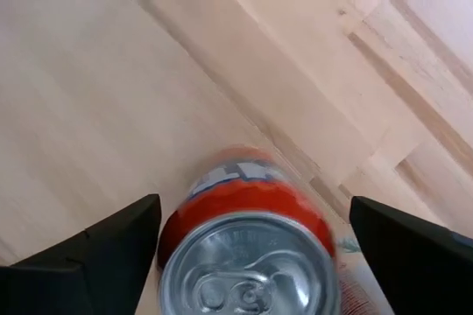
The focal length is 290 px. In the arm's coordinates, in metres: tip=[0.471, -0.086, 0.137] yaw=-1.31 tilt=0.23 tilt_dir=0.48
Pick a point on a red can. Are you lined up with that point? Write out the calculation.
Red can: at (246, 241)
Going straight down, the gripper lands at: (263, 205)
Gap right in the image ≈ -0.006 m
Gap up in the image ≈ -0.003 m
Image right, in the arm's axes = (cos(yaw), sin(yaw)) = (cos(-1.31), sin(-1.31)) = (0.258, -0.966)
Image up, in the arm's axes = (-sin(yaw), cos(yaw)) = (0.966, 0.258)
Move = gap right · image right + gap up · image up = -0.006 · (0.258, -0.966) + (-0.003) · (0.966, 0.258) = (-0.004, 0.005) m
New position = tip + move = (0.471, -0.086) + (-0.004, 0.005) = (0.467, -0.081) m
Distance to move = √((-0.004)² + 0.005²) = 0.006 m
Lined up (within 0.02 m)? 0.006 < 0.02, so yes
